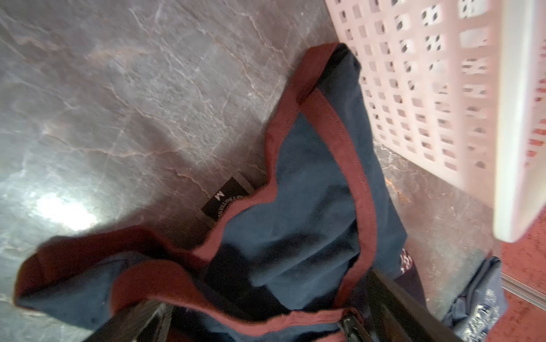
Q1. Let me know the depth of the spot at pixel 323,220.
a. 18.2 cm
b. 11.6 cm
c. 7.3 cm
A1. a

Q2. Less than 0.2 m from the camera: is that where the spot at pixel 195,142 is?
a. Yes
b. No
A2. a

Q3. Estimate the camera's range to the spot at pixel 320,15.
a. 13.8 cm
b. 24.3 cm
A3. a

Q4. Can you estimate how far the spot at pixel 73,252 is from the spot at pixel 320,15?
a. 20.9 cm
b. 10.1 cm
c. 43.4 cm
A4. a

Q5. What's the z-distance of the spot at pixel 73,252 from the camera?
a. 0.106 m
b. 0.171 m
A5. a

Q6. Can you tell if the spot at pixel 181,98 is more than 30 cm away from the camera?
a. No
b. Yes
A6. a

